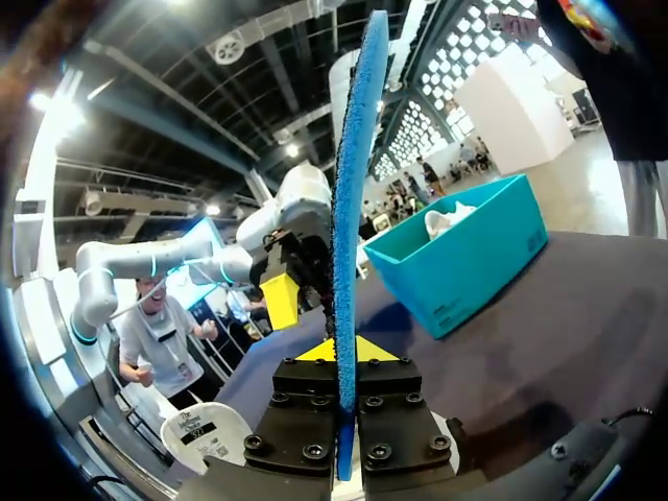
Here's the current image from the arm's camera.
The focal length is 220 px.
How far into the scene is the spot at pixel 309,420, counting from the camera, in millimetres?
57 millimetres
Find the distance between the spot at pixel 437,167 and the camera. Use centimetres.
642.6 centimetres
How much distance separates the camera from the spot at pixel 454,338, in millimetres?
274 millimetres
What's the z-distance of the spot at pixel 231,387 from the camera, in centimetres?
53.3 centimetres
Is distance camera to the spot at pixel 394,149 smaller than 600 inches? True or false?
true
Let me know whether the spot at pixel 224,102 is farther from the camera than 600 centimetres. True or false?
false
